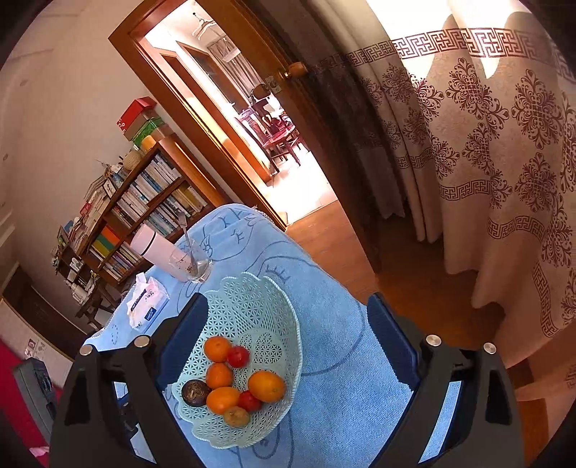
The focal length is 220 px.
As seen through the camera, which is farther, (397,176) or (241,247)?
(397,176)

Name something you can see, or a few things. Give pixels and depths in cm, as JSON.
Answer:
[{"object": "basket", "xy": [251, 309], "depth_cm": 28.3}]

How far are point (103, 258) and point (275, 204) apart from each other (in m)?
1.796

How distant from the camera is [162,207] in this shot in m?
1.353

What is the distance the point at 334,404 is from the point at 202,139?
1.467 m

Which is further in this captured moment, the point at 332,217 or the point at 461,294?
the point at 332,217

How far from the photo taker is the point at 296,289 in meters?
0.262

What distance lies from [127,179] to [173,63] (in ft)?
4.693

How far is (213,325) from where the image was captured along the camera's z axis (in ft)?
0.968

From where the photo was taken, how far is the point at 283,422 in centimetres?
16.9

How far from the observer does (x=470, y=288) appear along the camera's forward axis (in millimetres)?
635

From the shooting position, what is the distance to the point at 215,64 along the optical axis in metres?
3.232

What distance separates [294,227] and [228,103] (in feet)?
6.795

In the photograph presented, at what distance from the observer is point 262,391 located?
0.178m

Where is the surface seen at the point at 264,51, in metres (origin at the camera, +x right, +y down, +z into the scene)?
(-0.063, -0.550, 0.488)

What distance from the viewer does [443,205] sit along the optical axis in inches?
21.04

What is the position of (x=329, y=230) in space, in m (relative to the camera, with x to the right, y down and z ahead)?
(0.290, -0.036, 1.456)

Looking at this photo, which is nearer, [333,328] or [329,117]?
[333,328]
